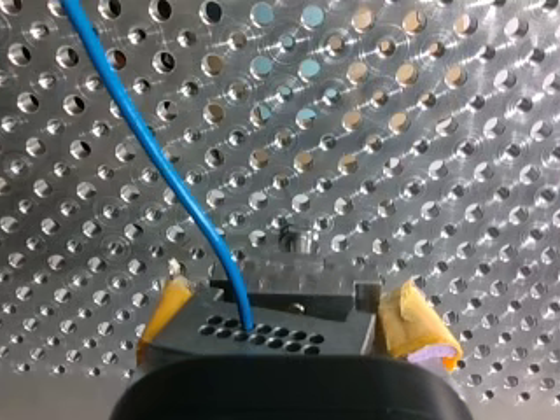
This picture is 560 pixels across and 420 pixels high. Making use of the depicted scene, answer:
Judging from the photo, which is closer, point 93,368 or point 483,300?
point 483,300

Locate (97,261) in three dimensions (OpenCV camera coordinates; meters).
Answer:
(-0.093, 0.026, 0.269)

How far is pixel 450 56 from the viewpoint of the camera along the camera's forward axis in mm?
216

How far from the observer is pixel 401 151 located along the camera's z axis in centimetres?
23.4

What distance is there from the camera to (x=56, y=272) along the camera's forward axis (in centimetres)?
26.9

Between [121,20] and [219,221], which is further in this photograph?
[219,221]

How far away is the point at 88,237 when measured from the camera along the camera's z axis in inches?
10.20

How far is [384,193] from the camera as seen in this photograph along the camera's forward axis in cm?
24.2

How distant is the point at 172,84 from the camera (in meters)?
0.225

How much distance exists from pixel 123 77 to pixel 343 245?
0.413 ft

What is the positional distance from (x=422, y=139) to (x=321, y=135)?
4.4cm

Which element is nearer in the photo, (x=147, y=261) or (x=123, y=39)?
(x=123, y=39)

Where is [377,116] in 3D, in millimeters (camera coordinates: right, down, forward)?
(42, -40, 227)

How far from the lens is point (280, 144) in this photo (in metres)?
0.236

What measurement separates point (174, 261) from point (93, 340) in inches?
2.79

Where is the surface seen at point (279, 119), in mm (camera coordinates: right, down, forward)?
(0, -39, 230)

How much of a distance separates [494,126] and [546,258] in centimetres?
7.4

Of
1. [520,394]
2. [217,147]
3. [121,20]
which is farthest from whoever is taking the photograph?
[520,394]

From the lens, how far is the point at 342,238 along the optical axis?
0.840 feet

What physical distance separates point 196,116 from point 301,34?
5.7cm

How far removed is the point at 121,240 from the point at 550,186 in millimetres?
202

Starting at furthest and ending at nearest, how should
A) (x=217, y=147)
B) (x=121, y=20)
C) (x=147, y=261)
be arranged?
(x=147, y=261) > (x=217, y=147) > (x=121, y=20)

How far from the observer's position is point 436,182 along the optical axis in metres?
0.239
